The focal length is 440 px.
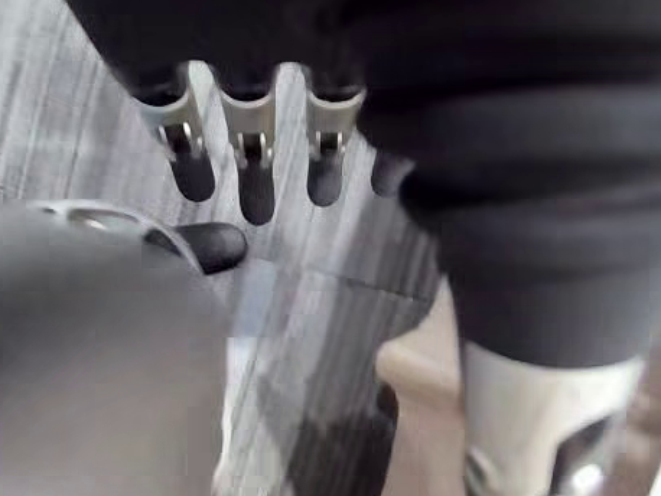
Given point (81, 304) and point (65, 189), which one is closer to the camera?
point (81, 304)

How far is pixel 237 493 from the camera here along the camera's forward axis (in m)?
0.572

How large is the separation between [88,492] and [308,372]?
1.674 ft

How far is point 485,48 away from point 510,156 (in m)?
0.012

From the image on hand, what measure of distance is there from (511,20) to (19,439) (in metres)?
0.129

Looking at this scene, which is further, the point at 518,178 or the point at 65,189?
the point at 65,189

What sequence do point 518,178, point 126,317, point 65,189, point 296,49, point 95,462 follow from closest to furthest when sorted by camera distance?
point 518,178 → point 296,49 → point 95,462 → point 126,317 → point 65,189

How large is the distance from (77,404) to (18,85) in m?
0.561

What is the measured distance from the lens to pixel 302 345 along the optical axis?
1.971 ft

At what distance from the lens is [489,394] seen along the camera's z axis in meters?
0.070

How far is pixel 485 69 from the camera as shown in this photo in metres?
0.053

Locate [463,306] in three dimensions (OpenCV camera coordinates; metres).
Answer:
(0.020, 0.009, 0.069)

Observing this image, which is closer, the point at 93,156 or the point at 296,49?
the point at 296,49

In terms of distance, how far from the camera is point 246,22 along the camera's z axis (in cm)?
7.5

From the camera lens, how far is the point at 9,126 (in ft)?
1.690

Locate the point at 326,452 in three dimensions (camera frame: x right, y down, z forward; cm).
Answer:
(-0.5, 29.3, 60.6)

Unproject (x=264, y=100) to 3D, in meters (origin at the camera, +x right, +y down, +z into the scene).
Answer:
(-0.020, -0.044, 0.135)

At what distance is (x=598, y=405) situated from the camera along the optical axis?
0.218 feet

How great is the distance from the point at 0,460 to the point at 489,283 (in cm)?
11.1

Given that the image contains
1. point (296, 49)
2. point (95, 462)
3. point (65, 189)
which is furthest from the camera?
point (65, 189)

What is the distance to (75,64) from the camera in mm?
537

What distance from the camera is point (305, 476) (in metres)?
0.596

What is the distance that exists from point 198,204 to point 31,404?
1.581ft
